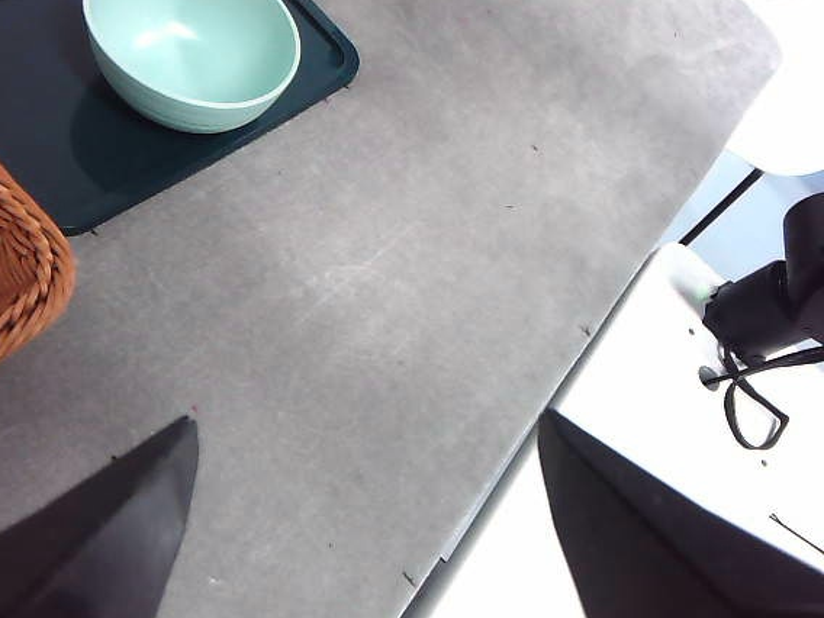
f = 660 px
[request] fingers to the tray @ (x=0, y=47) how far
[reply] That's about 14.6 inches.
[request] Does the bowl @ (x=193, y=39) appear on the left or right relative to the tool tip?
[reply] For the bowl @ (x=193, y=39), it's left.
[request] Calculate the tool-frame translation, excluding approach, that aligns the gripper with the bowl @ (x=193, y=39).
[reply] Shift 4.6 inches to the left and 2.5 inches up.
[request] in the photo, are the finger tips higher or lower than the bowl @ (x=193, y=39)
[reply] In the photo, the finger tips appear lower than the bowl @ (x=193, y=39).
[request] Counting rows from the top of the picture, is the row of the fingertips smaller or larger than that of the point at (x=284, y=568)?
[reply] The row number is smaller for the fingertips.
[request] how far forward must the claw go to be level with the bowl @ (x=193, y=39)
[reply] 14.0 inches more.
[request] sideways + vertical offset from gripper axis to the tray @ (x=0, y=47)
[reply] Aligning the claw with the tray @ (x=0, y=47) in the end effector's frame takes 8.4 inches to the left and 2.4 inches up.
